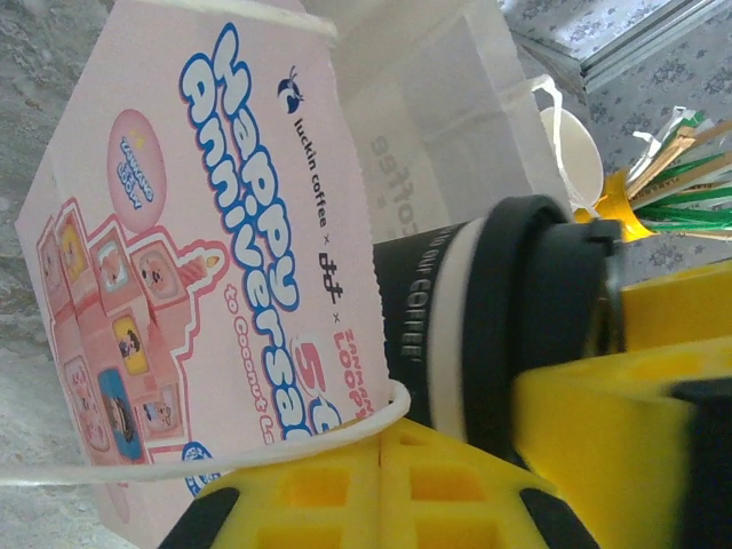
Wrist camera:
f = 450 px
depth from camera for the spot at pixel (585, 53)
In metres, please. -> 0.783 metres.
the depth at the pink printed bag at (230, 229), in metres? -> 0.118 metres.
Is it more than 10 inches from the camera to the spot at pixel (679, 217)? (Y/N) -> Y.
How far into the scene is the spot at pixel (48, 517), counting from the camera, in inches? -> 11.5 inches.
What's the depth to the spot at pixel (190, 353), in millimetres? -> 142 millimetres.
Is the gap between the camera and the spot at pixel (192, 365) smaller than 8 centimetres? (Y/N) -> N.
